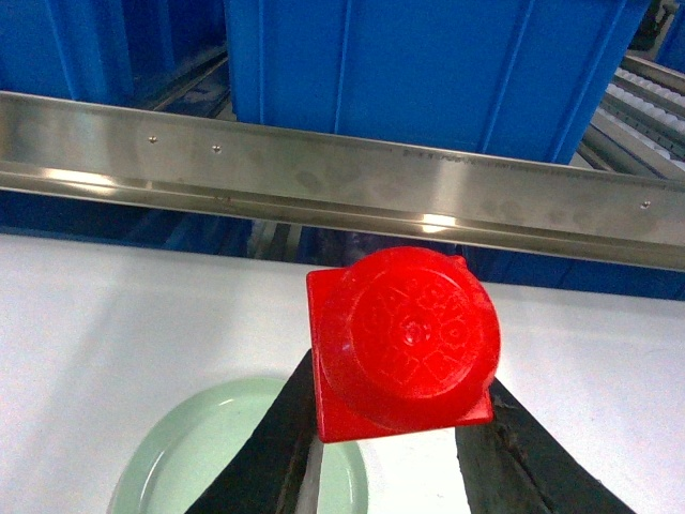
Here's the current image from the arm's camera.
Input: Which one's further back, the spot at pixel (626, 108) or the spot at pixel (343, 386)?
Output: The spot at pixel (626, 108).
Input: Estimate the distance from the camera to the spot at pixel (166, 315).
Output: 43.6 cm.
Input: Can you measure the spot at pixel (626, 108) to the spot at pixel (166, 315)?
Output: 92.5 cm.
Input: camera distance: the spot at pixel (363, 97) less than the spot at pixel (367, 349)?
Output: No.
